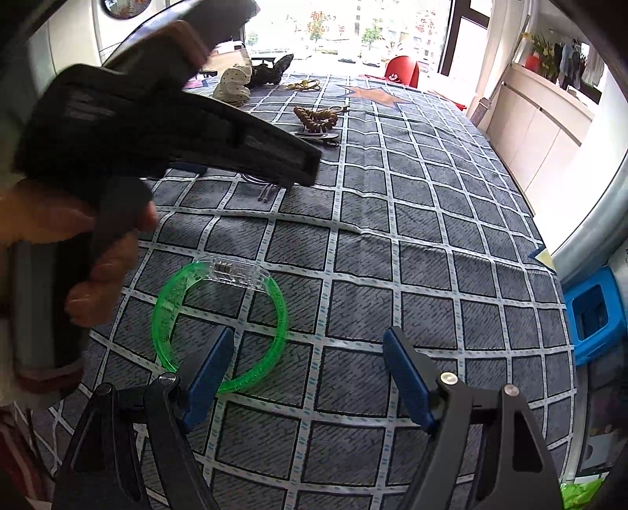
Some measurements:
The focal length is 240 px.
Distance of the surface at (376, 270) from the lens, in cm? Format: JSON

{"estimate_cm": 14.5}

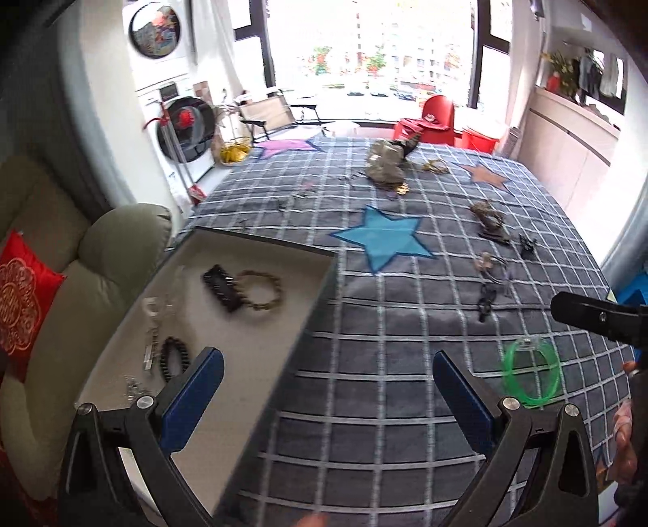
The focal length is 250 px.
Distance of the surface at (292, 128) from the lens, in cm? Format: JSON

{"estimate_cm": 157.7}

